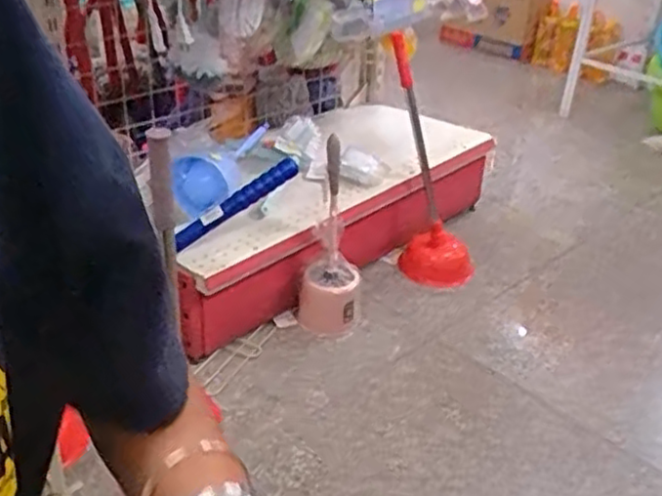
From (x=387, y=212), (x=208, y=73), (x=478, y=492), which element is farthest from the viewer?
(x=387, y=212)

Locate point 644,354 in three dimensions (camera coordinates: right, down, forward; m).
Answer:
(0.590, 0.201, 1.331)

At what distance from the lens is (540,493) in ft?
3.34

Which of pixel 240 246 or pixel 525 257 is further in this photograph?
pixel 525 257

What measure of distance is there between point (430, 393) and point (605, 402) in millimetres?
287

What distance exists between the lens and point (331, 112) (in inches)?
69.28

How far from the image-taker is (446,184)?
1.67 meters

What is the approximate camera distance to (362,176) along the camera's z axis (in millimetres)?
1374

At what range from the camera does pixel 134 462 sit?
356 millimetres

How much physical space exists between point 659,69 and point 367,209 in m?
1.21

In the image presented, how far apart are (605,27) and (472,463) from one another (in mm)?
2000

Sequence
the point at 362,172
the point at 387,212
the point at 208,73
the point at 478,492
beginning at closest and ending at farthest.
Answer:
the point at 478,492 → the point at 208,73 → the point at 362,172 → the point at 387,212

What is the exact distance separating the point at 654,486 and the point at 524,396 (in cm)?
24.1

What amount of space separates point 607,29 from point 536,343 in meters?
1.65

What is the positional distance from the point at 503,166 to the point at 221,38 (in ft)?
4.17

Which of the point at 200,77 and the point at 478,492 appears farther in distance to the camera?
the point at 200,77

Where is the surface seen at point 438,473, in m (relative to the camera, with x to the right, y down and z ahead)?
(0.156, 0.326, 1.027)

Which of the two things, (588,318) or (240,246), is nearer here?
(240,246)

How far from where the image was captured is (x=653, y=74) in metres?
2.21

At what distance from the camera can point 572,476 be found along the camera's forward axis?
1.04 m

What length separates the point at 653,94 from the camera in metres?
2.28

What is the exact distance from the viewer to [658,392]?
3.916 ft

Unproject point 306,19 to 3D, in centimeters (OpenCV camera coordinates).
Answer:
(-4.5, -41.2, 127.5)
